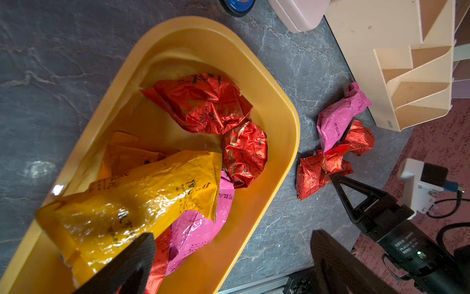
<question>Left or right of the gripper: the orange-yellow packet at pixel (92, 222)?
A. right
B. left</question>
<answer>B. left</answer>
